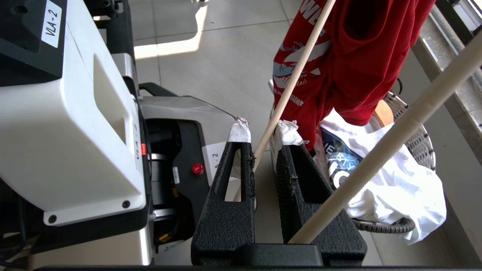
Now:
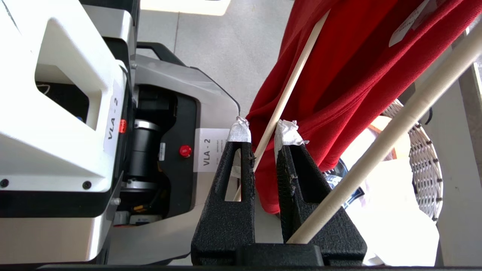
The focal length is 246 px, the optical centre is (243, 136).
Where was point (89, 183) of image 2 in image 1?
[127, 202]
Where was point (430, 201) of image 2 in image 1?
[425, 155]
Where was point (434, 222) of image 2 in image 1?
[434, 171]
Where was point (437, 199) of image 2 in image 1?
[430, 152]
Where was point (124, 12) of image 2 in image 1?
[125, 55]
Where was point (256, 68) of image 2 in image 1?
[239, 88]
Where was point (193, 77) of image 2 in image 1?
[188, 104]
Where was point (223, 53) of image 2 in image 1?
[206, 81]
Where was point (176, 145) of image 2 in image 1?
[187, 166]
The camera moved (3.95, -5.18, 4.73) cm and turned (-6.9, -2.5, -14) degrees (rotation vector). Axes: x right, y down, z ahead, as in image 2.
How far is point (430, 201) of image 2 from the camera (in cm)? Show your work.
Same point in image 1: (425, 155)
Lens distortion: small
Without the rotation = (425, 155) rotated by (6.9, 2.5, 14) degrees = (433, 171)
Shift in y = 171 - 201 = -30 px
Pixels from centre = 171 - 136 = 35 px
Depth = (focal length * move down - pixels from centre * move ahead) / shift = (246 * (-5.18) - 35 * 4.73) / (-30) = (-1274.28 - 165.55) / (-30) = -1439.83 / (-30) = 48.0 cm
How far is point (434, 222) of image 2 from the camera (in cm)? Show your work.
Same point in image 1: (434, 171)
Lens distortion: small
Without the rotation = (434, 171) rotated by (6.9, 2.5, 14) degrees = (436, 189)
Shift in y = 189 - 222 = -33 px
Pixels from centre = 189 - 136 = 53 px
Depth = (focal length * move down - pixels from centre * move ahead) / shift = (246 * (-5.18) - 53 * 4.73) / (-33) = (-1274.28 - 250.69) / (-33) = -1524.97 / (-33) = 46.2 cm
